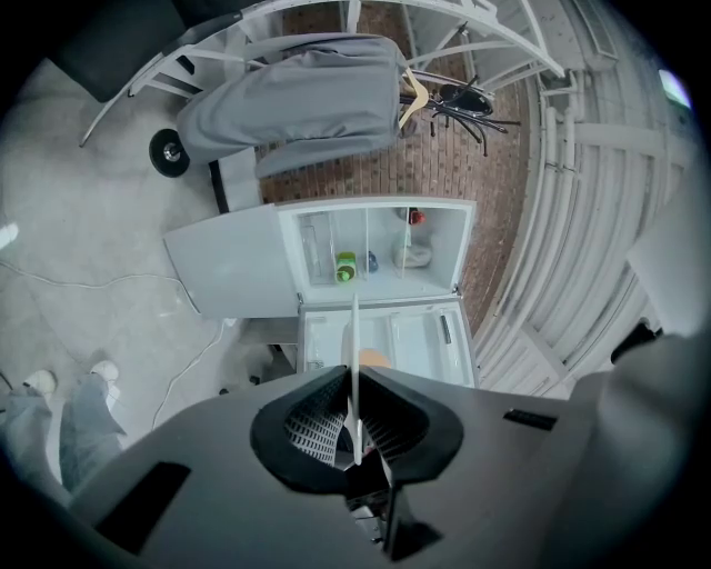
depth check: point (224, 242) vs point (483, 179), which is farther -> point (483, 179)
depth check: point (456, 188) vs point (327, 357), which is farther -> point (456, 188)
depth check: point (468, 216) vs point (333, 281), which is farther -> point (333, 281)
